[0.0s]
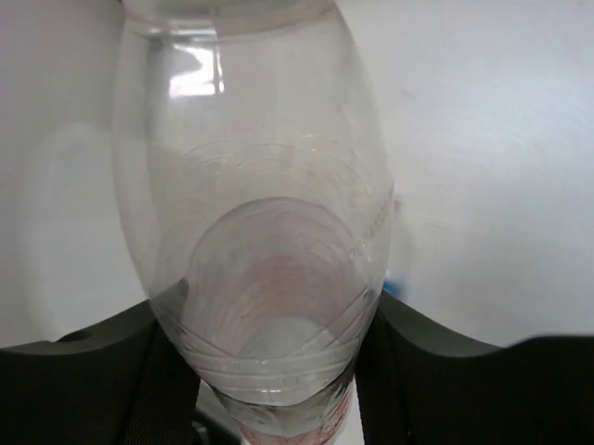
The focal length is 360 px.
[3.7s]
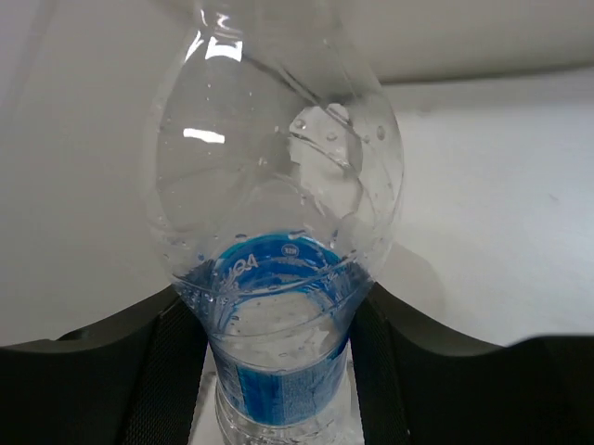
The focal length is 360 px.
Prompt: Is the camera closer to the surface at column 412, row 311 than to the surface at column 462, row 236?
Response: Yep

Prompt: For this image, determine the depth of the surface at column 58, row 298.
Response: 66cm

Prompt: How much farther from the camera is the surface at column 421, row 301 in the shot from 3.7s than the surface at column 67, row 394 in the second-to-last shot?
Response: 50cm

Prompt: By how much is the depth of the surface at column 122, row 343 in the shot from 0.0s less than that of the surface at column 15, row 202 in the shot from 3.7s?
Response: 52cm

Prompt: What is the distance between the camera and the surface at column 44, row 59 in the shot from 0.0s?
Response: 61cm

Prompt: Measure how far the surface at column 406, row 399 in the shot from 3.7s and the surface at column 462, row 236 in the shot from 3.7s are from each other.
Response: 53cm

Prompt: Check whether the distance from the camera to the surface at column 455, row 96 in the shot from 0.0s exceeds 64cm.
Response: Nope

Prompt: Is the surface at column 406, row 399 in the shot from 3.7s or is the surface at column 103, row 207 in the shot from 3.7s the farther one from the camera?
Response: The surface at column 103, row 207 in the shot from 3.7s

